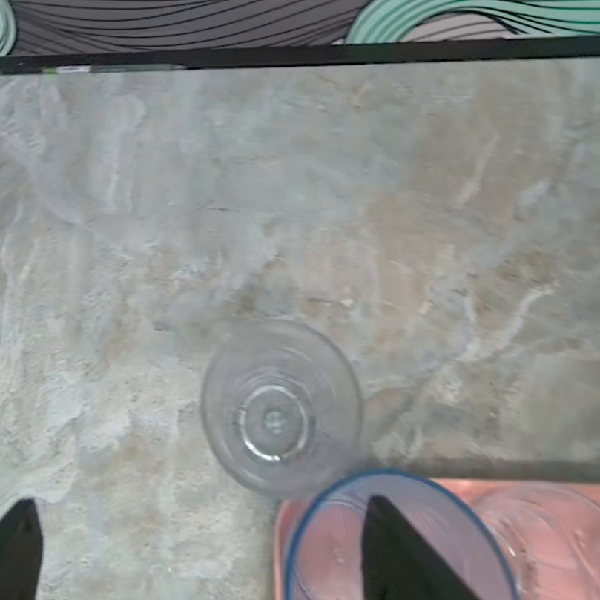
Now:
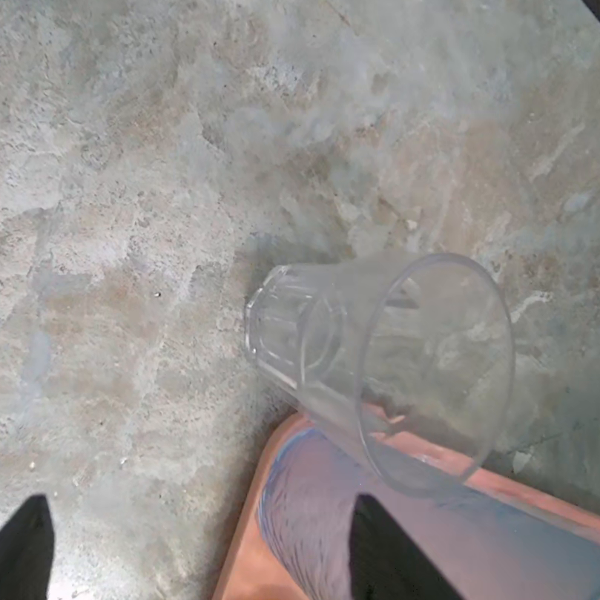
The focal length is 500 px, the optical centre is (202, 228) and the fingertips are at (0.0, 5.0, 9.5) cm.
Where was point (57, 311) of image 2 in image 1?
[97, 476]
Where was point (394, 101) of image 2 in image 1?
[288, 231]
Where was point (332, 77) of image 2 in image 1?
[230, 246]
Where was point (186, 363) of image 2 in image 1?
[194, 481]
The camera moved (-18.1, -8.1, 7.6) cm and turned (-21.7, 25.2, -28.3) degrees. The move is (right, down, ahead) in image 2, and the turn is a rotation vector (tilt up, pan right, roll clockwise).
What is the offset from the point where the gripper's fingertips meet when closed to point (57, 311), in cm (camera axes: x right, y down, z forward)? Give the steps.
In image 1: (97, 476)
Lens distortion: small
Without the rotation = (97, 476) rotated by (21.7, -25.2, 28.3) degrees = (-228, 158)
Parallax in x = -228 - 57 = -285 px
Pixels from centre = -228 - 202 = -430 px
Depth = (focal length * move right - pixels from centre * move ahead) / parallax = (500 * (-18.1) - (-430) * 7.6) / (-285) = (-9050 - (-3268)) / (-285) = -5782 / (-285) = 20.3 cm
Right of the camera ~ -5.9 cm
Down from the camera ~ 3.2 cm
From the fingertips = (right, down, depth) - fingertips = (-5.9, 3.2, 20.3) - (0.0, 5.0, 9.5) = (-5.9, -1.8, 10.8) cm
Between the fingers? no
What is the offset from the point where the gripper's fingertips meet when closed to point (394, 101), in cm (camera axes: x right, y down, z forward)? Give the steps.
In image 1: (288, 231)
Lens distortion: small
Without the rotation = (288, 231) rotated by (21.7, -25.2, 28.3) degrees = (107, 23)
Parallax in x = 107 - 394 = -287 px
Pixels from centre = 107 - 202 = -95 px
Depth = (focal length * move right - pixels from centre * move ahead) / parallax = (500 * (-18.1) - (-95) * 7.6) / (-287) = (-9050 - (-722)) / (-287) = -8328 / (-287) = 29.0 cm
Right of the camera ~ 11.2 cm
Down from the camera ~ -6.9 cm
From the fingertips = (right, down, depth) - fingertips = (11.2, -6.9, 29.0) - (0.0, 5.0, 9.5) = (11.2, -11.9, 19.5) cm
Between the fingers? no
